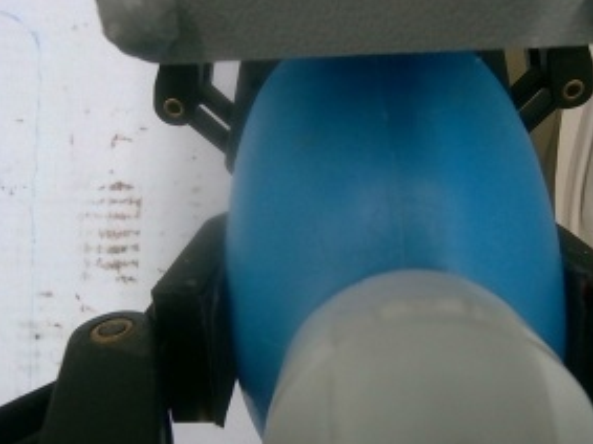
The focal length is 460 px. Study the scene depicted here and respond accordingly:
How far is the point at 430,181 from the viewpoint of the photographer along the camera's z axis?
0.219ft

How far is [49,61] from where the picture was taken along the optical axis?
0.333 meters

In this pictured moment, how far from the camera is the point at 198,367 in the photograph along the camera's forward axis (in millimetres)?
75

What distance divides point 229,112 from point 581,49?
0.289 ft

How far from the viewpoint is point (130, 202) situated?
0.335 metres

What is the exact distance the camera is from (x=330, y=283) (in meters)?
0.067

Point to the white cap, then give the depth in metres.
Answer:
(424, 378), 0.050 metres

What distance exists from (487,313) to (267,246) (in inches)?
1.34

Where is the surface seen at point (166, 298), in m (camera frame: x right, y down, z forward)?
(-0.020, 0.012, 0.073)

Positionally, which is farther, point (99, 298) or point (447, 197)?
point (99, 298)

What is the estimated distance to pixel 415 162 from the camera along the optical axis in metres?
0.068

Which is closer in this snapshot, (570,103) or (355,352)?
(355,352)

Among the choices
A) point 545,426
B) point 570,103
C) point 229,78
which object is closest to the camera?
point 545,426

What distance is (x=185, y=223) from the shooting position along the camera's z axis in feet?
1.092

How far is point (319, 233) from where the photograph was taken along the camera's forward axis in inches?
2.69

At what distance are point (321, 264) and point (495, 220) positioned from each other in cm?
2.8

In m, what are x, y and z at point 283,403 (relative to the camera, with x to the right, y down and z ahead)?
(-0.001, 0.021, 0.054)

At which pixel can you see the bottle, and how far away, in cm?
(392, 220), 6.6 cm

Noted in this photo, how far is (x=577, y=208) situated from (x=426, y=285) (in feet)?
1.340
